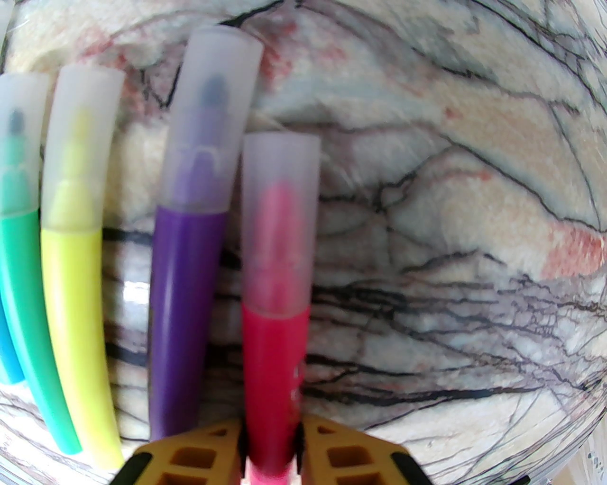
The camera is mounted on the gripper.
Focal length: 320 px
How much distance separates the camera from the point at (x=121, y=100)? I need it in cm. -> Around 6.2 cm
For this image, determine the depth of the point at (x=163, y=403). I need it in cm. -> Around 7.0 cm
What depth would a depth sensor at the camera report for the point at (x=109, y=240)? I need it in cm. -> Around 7.2 cm
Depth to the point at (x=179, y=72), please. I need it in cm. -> Around 6.1 cm
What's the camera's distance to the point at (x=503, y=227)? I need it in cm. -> Around 7.4 cm
